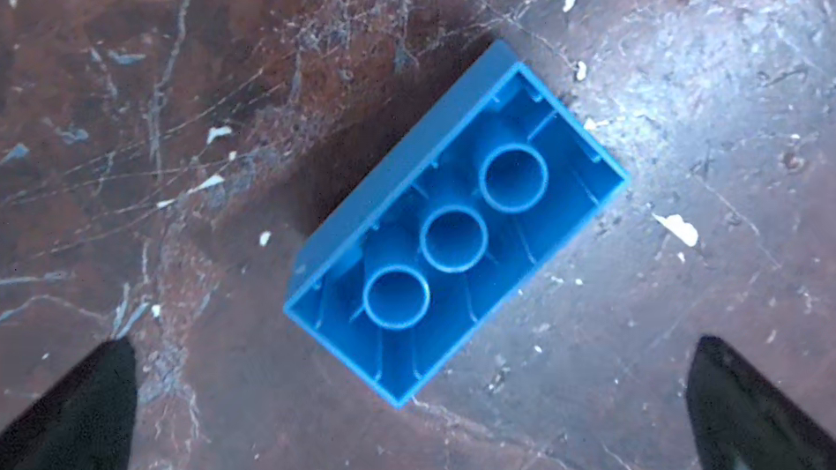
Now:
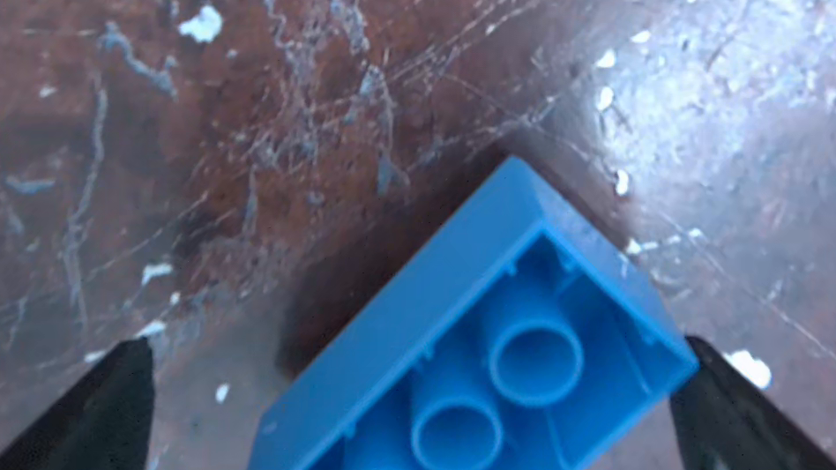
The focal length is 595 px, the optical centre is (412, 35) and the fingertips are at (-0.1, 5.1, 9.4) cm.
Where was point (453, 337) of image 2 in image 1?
[453, 154]
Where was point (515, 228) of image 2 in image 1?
[499, 72]
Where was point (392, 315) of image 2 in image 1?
[404, 153]
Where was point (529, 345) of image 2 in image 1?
[509, 165]
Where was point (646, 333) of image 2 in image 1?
[593, 155]
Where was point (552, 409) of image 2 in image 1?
[523, 219]
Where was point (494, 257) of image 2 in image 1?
[484, 92]
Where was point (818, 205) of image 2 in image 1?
[731, 94]
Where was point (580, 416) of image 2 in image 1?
[544, 225]
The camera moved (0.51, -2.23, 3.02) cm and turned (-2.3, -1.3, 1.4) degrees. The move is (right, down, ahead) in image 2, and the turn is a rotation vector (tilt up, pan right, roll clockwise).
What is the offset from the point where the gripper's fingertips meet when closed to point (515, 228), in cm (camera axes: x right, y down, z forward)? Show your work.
In image 1: (499, 72)
Lens distortion: small
Without the rotation = (499, 72) rotated by (2.3, 1.3, -1.4) degrees = (513, 46)
Parallax in y = 46 - 228 = -182 px
Pixels from centre = 46 - 35 = 11 px
Depth = (focal length * move down - pixels from centre * move ahead) / parallax = (595 * (-2.23) - 11 * 3.02) / (-182) = (-1326.85 - 33.22) / (-182) = -1360.07 / (-182) = 7.5 cm
Right of the camera = (x - centre x) * depth / focal length = (515 - 412) * 7.5 / 595 = 1.3 cm
Down from the camera = (y - centre y) * depth / focal length = (228 - 35) * 7.5 / 595 = 2.4 cm
From the fingertips = (right, down, depth) - fingertips = (1.3, 2.4, 7.5) - (-0.1, 5.1, 9.4) = (1.4, -2.7, -1.9) cm
Between the fingers? no
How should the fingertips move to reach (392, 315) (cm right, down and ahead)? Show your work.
In image 1: (404, 153)
Lens distortion: small
Without the rotation = (404, 153) rotated by (2.3, 1.3, -1.4) degrees = (420, 128)
Parallax in y = 128 - 315 = -187 px
Pixels from centre = 128 - 35 = 93 px
Depth = (focal length * move down - pixels from centre * move ahead) / parallax = (595 * (-2.23) - 93 * 3.02) / (-187) = (-1326.85 - 280.86) / (-187) = -1607.71 / (-187) = 8.6 cm
Right of the camera ~ -0.3 cm
Down from the camera ~ 3.8 cm
From the fingertips = (right, down, depth) - fingertips = (-0.3, 3.8, 8.6) - (-0.1, 5.1, 9.4) = (-0.2, -1.3, -0.8) cm
Between the fingers? maybe
